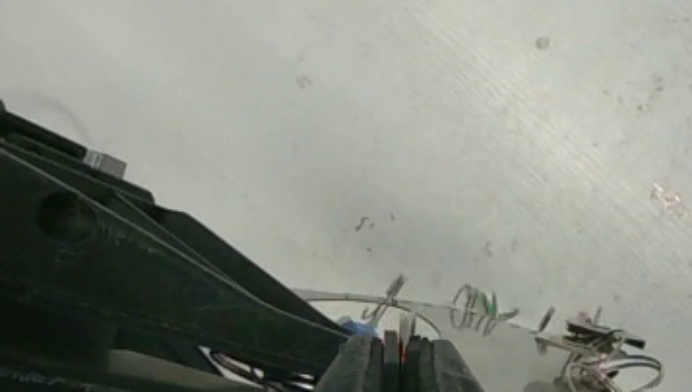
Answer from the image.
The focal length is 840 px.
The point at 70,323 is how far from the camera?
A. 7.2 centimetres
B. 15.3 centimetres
B
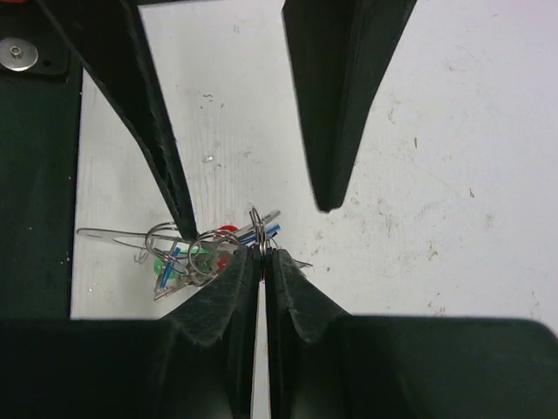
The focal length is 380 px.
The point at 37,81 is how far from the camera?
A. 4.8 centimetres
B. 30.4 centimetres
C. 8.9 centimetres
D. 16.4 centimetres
B
